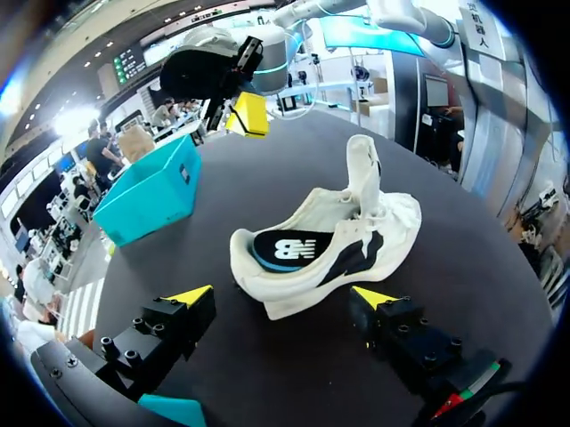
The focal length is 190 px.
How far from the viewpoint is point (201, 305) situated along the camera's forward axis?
0.081m

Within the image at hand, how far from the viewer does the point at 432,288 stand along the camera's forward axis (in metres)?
0.190

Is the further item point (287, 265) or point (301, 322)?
point (301, 322)

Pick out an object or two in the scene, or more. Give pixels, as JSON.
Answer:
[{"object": "shoe", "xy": [325, 245]}]

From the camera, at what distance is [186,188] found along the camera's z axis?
451 mm

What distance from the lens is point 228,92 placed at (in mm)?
166

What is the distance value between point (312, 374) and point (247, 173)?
0.500m

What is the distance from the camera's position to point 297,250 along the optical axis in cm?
20.1

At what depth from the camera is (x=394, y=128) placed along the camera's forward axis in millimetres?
1614

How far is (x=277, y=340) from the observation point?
0.660 feet

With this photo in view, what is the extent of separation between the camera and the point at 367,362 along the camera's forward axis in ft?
0.507

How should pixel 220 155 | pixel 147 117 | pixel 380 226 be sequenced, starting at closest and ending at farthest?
1. pixel 380 226
2. pixel 220 155
3. pixel 147 117

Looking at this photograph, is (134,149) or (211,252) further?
(134,149)

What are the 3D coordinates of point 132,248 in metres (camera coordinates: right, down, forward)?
(-0.419, 0.085, 0.395)

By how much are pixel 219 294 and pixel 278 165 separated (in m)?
0.382

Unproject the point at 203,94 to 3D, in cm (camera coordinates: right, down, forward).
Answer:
(-9.6, -14.9, 17.7)

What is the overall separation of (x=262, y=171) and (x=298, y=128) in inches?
13.99

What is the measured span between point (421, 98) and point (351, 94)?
1.475 metres
